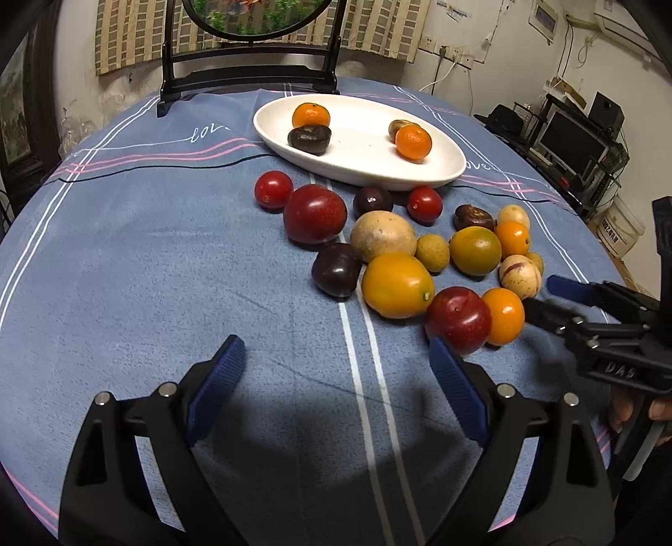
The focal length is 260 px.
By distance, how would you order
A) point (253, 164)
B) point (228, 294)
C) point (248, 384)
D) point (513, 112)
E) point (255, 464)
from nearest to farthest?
point (255, 464)
point (248, 384)
point (228, 294)
point (253, 164)
point (513, 112)

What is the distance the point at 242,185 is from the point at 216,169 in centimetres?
4.2

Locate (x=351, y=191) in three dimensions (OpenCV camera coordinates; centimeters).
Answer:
(1.4, -6.5, 21.7)

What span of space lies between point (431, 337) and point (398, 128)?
0.885 feet

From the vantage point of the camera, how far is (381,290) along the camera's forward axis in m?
0.132

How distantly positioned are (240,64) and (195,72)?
66.8 cm

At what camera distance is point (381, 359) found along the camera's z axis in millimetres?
132

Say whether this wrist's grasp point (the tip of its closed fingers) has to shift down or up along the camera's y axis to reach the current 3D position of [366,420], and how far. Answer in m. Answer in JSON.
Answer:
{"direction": "down", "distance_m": 0.040}

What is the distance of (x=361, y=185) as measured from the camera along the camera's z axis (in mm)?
211

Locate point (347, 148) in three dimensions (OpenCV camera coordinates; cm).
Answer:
(1.3, -13.5, 27.5)

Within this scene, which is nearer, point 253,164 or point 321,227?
point 321,227

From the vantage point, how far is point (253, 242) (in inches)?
6.68

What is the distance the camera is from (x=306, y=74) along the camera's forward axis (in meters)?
0.427

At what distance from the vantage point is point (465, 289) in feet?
0.429

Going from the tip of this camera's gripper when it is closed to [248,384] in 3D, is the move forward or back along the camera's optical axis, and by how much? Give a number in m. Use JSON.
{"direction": "back", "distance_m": 0.019}

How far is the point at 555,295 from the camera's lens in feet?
0.570

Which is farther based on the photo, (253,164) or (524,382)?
(253,164)

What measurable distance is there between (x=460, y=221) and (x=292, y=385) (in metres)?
0.193

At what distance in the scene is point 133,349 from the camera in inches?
4.16

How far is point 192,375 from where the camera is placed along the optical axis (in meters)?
0.076

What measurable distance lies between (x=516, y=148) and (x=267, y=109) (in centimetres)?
119.6

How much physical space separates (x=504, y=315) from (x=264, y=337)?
0.137 metres

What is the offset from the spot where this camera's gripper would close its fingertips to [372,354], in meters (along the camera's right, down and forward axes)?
(0.020, 0.013, 0.003)

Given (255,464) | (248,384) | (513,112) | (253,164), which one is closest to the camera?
(255,464)

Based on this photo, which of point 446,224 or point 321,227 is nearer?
point 321,227

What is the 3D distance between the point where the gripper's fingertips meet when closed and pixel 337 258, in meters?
0.042

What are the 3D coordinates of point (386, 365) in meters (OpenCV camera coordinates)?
(0.027, 0.053, 0.130)
